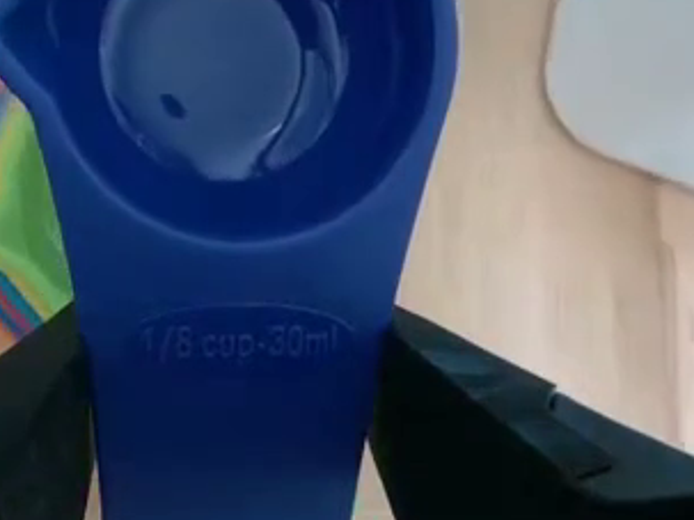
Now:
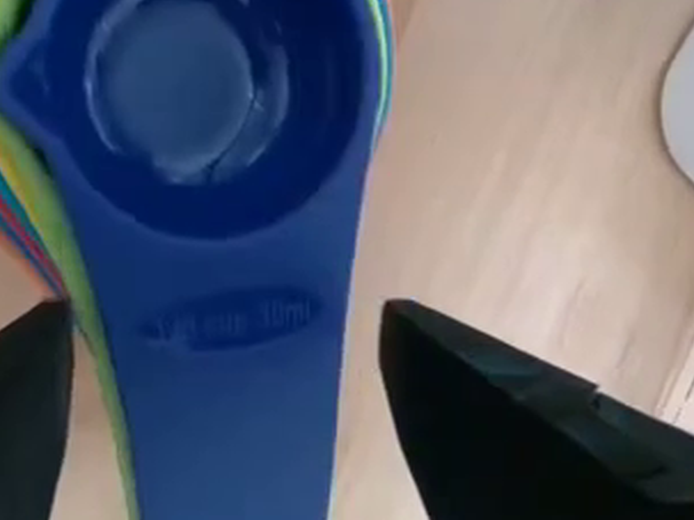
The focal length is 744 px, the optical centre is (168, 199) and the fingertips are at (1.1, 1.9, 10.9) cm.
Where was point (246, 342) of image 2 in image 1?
[252, 368]
